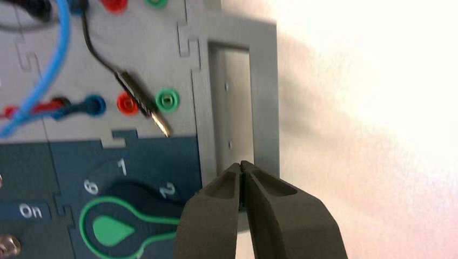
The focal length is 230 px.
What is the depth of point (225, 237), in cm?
6.9
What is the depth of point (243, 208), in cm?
13.5
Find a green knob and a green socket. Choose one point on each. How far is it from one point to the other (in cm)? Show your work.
Green knob: pixel (110, 229), depth ≈ 13.3 cm
Green socket: pixel (168, 99), depth ≈ 13.6 cm
Gap across the image ≈ 8.3 cm
Depth gap = 13.6 - 13.3 = 0.3 cm
Distance = sqrt(gap across the image^2 + depth gap^2) = sqrt(8.3^2 + 0.3^2) = 8.3 cm
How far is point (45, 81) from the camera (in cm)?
13.9
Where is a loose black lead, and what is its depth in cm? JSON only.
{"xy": [137, 99], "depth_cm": 13.0}
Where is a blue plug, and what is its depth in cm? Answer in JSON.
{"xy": [91, 105], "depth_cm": 13.7}
